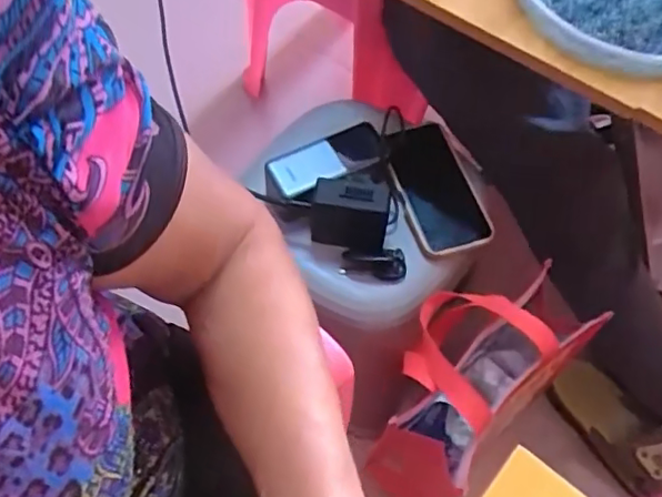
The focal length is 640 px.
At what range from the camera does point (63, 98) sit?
22.8 cm

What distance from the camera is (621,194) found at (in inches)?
29.54

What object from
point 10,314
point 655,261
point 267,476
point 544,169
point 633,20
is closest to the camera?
point 10,314

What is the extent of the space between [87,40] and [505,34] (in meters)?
0.386

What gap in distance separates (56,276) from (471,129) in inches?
25.65

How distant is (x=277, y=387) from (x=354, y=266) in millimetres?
352

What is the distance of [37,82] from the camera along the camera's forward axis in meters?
0.217

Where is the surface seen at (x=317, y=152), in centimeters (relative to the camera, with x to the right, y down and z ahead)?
(-1.5, -10.1, 67.3)

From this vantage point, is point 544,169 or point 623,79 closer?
point 623,79

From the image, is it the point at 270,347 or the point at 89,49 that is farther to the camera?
the point at 270,347

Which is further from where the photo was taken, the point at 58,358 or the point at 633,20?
the point at 633,20

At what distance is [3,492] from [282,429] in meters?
0.120

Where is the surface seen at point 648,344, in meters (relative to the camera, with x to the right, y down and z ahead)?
(0.408, 0.124, 0.820)

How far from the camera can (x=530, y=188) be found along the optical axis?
81.5cm

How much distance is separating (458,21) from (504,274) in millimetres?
396

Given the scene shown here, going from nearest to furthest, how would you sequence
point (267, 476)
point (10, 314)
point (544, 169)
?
point (10, 314), point (267, 476), point (544, 169)

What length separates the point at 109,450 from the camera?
0.887 ft

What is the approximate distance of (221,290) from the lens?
0.335 meters

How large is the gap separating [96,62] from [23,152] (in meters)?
0.047

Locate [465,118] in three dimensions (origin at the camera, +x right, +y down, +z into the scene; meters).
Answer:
(0.169, -0.164, 0.801)

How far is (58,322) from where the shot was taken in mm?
245

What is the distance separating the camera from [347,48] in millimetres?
1183

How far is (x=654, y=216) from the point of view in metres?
1.067
